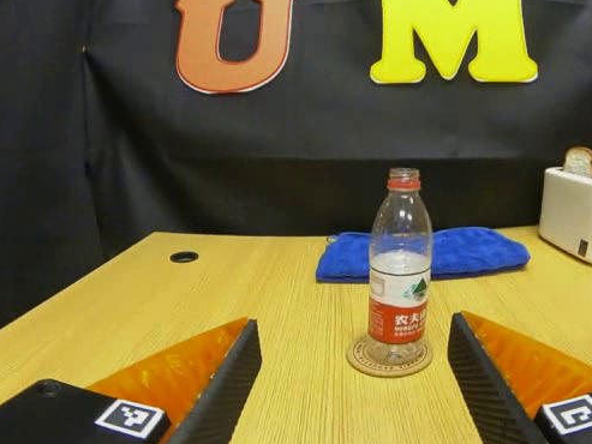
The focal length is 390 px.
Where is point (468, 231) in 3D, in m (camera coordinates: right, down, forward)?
(0.307, 0.026, 0.633)

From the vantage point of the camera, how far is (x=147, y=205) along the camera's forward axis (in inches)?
34.39

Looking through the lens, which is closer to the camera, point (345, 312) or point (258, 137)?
point (345, 312)

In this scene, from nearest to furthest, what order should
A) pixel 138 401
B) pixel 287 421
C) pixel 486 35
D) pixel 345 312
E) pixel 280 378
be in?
1. pixel 138 401
2. pixel 287 421
3. pixel 280 378
4. pixel 345 312
5. pixel 486 35

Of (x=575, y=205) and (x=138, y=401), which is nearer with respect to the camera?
(x=138, y=401)

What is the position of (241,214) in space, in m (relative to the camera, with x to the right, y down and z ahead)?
(-0.117, -0.017, 0.820)

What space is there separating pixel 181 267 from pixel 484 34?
2.467 feet

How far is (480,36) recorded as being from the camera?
58.8cm

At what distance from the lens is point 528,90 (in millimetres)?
590

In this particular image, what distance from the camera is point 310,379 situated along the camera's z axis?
354 millimetres

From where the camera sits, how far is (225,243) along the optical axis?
0.756 meters

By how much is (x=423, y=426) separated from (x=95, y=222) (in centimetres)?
84.0

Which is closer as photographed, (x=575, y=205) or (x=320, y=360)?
(x=320, y=360)

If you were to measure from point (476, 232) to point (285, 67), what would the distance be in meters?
0.520

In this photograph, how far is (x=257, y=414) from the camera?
306 millimetres

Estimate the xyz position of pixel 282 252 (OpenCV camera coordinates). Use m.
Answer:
(-0.025, 0.065, 0.701)

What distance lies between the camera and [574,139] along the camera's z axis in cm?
59.5

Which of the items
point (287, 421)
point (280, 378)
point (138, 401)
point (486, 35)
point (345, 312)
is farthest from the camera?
point (486, 35)

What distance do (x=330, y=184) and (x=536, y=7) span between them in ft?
1.973

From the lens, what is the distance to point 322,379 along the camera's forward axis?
352mm

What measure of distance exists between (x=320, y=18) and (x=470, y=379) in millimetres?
769

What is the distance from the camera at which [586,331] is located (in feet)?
1.108

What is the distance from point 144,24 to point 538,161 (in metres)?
0.943
